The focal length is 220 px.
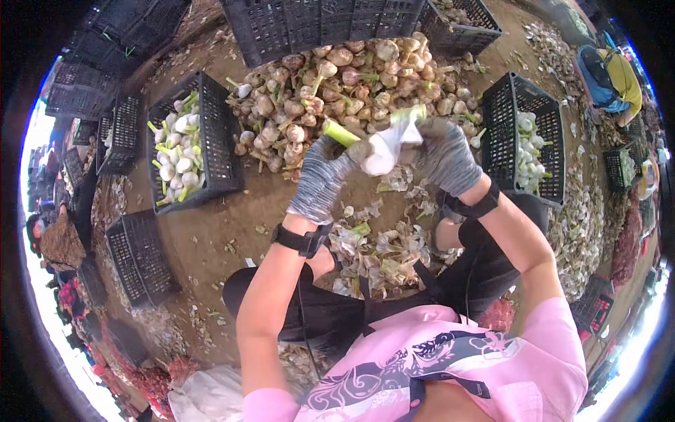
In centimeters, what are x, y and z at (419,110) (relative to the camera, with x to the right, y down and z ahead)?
(10.0, -14.6, 26.2)

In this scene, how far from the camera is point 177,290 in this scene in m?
0.859

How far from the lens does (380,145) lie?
26.2 centimetres

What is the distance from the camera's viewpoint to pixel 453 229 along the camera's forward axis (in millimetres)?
663

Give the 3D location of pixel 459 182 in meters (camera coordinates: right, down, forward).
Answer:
(0.147, -0.044, 0.251)

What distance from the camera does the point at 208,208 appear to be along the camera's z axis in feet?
2.489

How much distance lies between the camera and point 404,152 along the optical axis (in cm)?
25.9

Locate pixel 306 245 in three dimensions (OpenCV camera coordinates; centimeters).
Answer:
(-5.5, 4.0, 28.5)

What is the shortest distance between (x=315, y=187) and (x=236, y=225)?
64.0cm

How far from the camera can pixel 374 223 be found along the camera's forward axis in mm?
752

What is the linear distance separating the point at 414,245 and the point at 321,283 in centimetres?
35.0

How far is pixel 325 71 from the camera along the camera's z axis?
1.521 ft

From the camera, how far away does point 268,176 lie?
2.464ft

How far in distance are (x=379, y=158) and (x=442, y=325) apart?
28.2cm

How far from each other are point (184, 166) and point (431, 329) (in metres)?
0.766

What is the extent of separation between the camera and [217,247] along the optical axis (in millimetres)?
774
